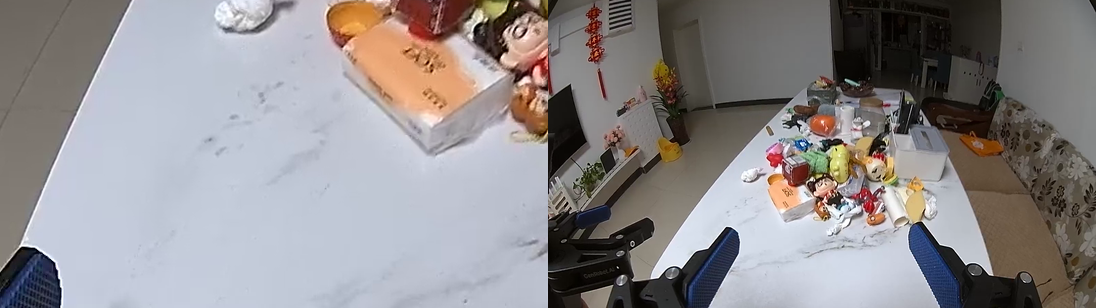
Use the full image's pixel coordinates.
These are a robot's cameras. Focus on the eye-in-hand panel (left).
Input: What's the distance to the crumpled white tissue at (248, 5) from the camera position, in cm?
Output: 56.6 cm or so.
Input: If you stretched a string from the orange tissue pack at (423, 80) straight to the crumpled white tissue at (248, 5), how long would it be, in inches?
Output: Just about 7.2 in.
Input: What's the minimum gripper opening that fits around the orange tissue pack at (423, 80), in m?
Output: That'd be about 0.120 m.
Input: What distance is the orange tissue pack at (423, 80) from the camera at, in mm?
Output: 475 mm from the camera.
